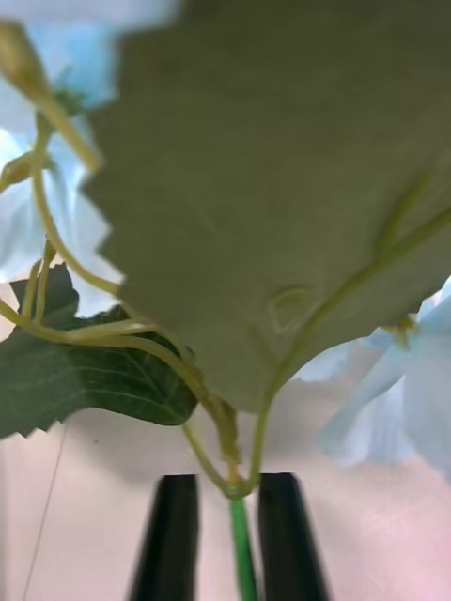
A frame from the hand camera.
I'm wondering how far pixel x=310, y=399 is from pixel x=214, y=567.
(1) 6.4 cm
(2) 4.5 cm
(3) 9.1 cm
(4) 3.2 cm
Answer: 1
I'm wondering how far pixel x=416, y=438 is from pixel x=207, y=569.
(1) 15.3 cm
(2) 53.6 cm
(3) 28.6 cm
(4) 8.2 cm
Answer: 4
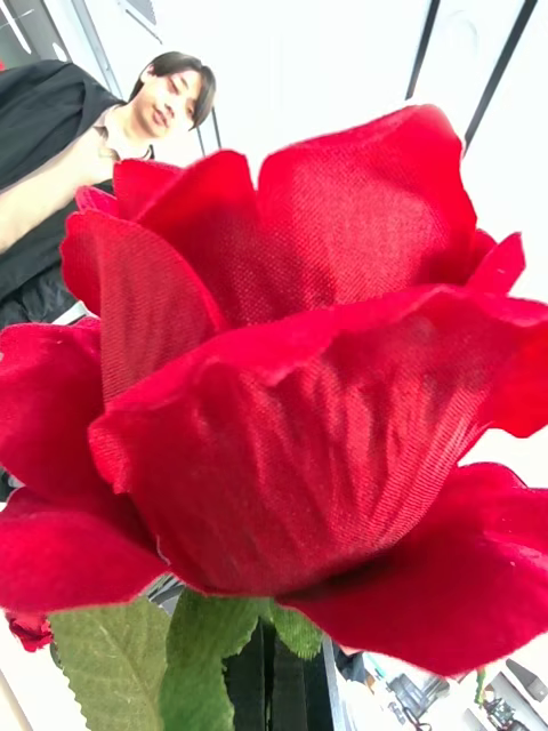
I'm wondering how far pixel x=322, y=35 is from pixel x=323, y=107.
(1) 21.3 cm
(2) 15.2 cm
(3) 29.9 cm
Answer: 3
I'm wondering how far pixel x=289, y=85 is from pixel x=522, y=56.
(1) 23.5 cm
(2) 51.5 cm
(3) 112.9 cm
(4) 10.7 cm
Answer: 3
